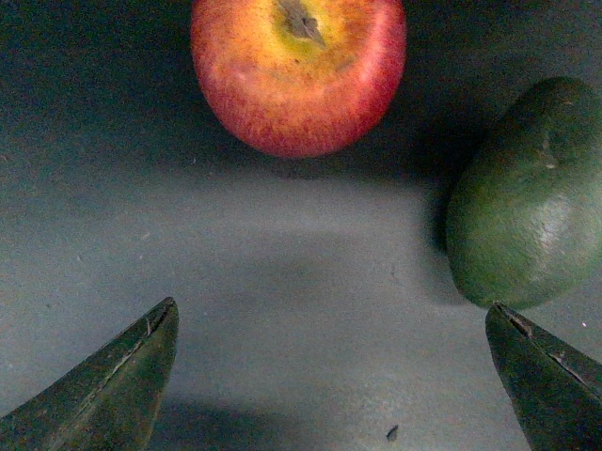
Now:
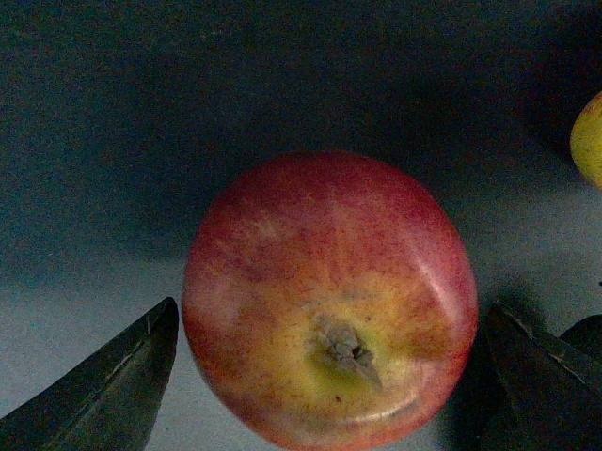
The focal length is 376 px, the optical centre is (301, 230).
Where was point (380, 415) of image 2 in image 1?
[327, 70]
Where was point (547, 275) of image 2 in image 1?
[493, 80]
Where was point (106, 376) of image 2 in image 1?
on the gripper
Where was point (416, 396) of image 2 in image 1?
[352, 54]
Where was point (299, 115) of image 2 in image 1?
out of view
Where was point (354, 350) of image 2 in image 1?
[303, 18]
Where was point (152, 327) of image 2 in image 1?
on the gripper
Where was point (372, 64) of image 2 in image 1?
out of view
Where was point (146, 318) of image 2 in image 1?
on the gripper
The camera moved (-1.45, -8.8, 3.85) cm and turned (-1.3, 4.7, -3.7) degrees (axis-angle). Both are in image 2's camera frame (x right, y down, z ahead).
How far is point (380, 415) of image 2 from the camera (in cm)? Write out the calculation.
In image 1: (327, 70)
Lens distortion: small
Corrected for the turn = (327, 70) rotated by (1.3, -4.7, 3.7) degrees = (307, 61)
Parallax in y = 61 - 415 = -354 px
Pixels from centre = 61 - 230 = -169 px
Depth = (focal length · move down - pixels from centre · move ahead) / parallax = (376 · (-8.8) - (-169) · 3.85) / (-354) = (-3308.8 - (-650.65)) / (-354) = -2658.15 / (-354) = 7.5 cm
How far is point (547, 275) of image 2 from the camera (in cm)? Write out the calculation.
In image 1: (493, 80)
Lens distortion: small
Corrected for the turn = (493, 80) rotated by (1.3, -4.7, 3.7) degrees = (466, 87)
Parallax in y = 87 - 275 = -188 px
Pixels from centre = 87 - 230 = -143 px
Depth = (focal length · move down - pixels from centre · move ahead) / parallax = (376 · (-8.8) - (-143) · 3.85) / (-188) = (-3308.8 - (-550.55)) / (-188) = -2758.25 / (-188) = 14.7 cm
